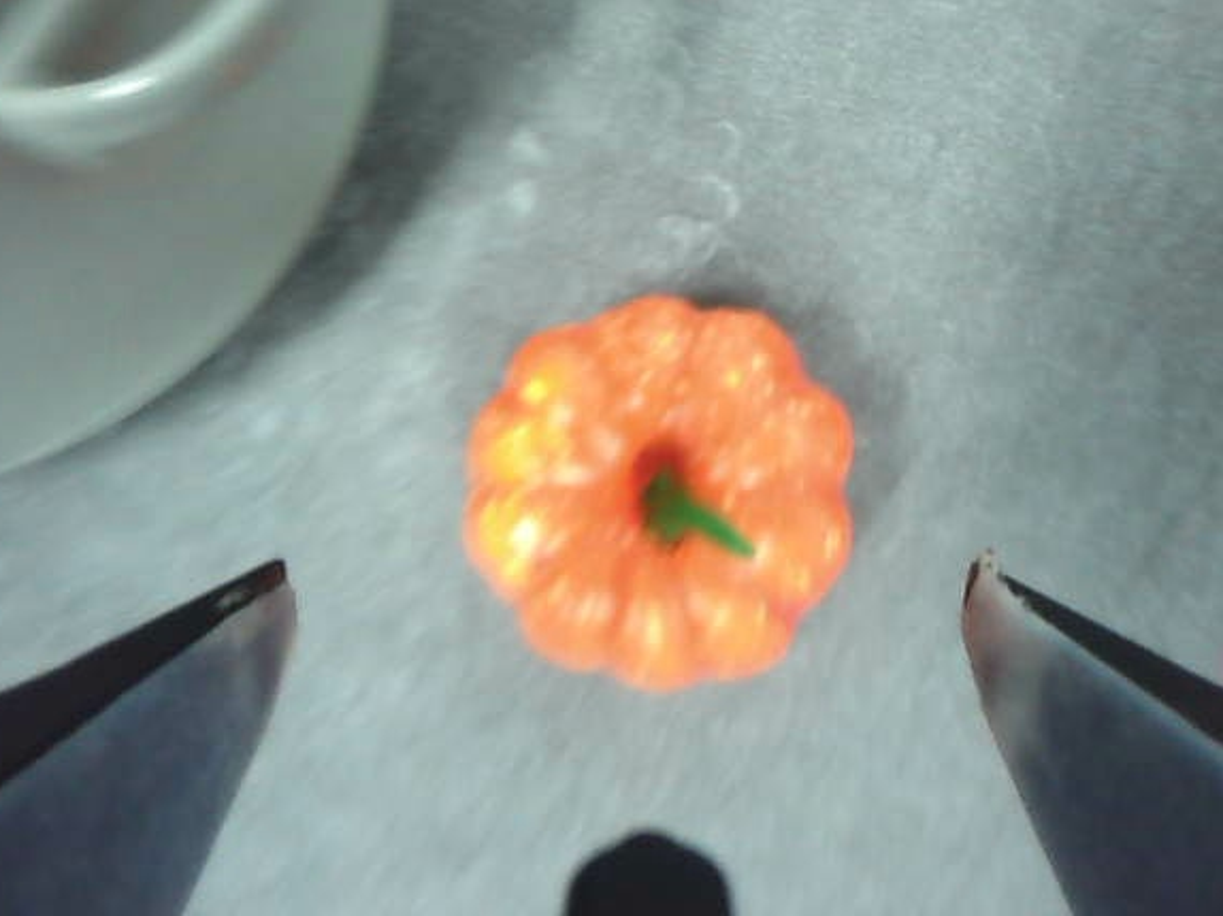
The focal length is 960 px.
1. Could you tell me whether the orange pumpkin would fit into a gap 150 millimetres wide? Write 1 for yes and 0 for no.
1
